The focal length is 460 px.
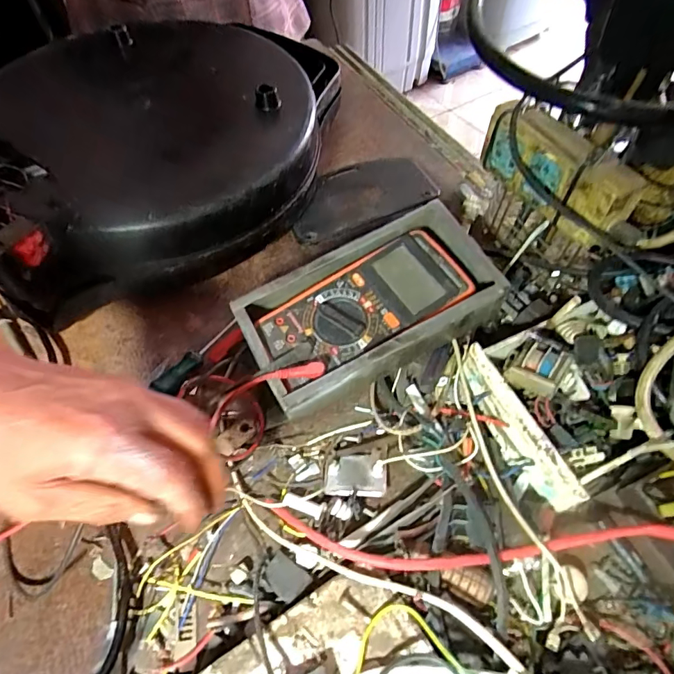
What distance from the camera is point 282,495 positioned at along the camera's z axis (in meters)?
0.355

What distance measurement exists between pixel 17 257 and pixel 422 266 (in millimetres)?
314

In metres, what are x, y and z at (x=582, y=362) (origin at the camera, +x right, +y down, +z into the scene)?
(0.185, 0.019, 0.344)

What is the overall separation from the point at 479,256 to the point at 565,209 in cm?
7.8

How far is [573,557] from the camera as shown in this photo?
330 mm

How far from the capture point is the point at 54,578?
0.330 m

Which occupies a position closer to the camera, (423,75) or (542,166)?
(542,166)

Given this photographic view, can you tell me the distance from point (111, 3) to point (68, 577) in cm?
84.9

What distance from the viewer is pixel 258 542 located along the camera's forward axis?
1.109ft

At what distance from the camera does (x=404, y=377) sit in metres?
0.397

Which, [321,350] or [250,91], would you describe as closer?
[321,350]

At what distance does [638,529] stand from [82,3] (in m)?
1.042

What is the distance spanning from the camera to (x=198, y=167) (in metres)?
0.406

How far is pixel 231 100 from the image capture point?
46.5cm

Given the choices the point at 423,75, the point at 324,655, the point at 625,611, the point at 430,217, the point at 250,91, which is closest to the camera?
the point at 324,655

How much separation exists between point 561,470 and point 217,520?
24.8cm

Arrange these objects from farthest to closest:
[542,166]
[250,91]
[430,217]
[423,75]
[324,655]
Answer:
[423,75]
[250,91]
[430,217]
[542,166]
[324,655]

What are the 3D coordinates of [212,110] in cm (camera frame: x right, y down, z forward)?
(-12.5, -22.7, 45.7)

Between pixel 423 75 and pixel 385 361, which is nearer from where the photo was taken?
pixel 385 361

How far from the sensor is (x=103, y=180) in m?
0.405

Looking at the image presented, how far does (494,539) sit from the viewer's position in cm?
31.2

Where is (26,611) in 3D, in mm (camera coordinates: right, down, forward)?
(-217, 192, 319)

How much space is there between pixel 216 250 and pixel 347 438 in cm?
20.0
